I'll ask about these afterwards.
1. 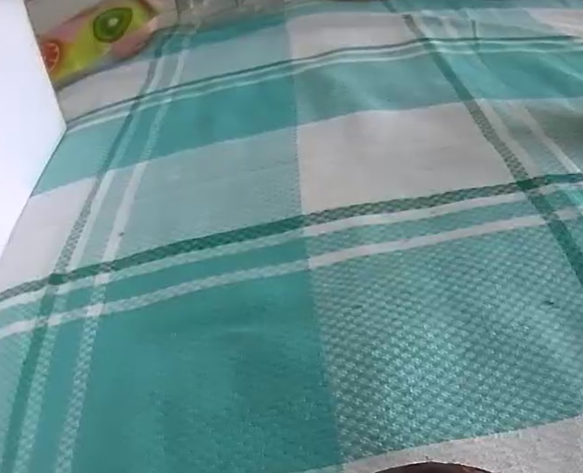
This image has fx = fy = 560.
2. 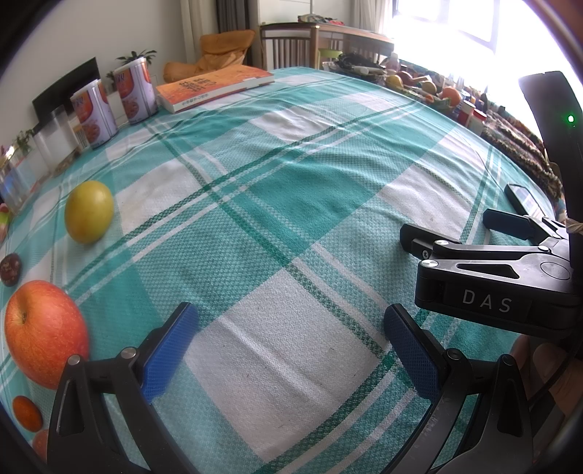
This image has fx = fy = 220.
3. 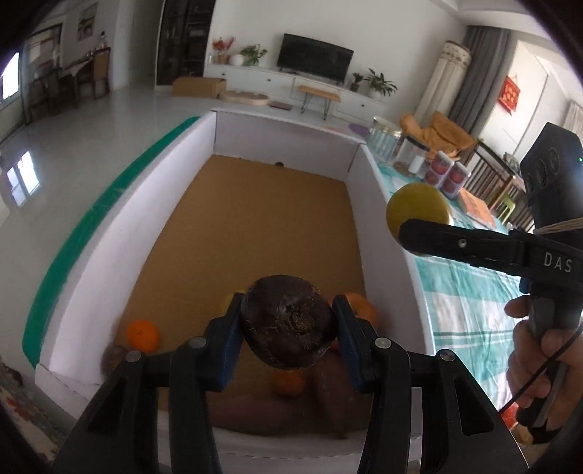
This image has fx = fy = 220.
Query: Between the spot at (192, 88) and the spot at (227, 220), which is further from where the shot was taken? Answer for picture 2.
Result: spot at (192, 88)
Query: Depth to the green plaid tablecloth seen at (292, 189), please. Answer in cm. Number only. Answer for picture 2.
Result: 16.7
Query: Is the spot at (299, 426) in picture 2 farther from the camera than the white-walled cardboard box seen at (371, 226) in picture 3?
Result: no
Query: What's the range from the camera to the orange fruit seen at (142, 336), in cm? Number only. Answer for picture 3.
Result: 16.1
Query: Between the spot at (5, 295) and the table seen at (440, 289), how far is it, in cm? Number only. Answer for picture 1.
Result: 16.9
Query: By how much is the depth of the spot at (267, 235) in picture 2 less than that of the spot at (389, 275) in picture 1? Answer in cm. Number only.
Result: 2.4
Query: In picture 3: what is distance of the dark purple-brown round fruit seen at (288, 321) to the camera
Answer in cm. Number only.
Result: 9.4
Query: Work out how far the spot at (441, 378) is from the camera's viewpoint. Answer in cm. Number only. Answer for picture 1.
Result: 13.2
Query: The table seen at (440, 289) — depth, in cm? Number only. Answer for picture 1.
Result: 15.6
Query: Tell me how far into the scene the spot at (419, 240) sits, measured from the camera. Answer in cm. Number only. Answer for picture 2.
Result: 11.9
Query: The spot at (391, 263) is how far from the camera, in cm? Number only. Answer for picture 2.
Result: 12.8
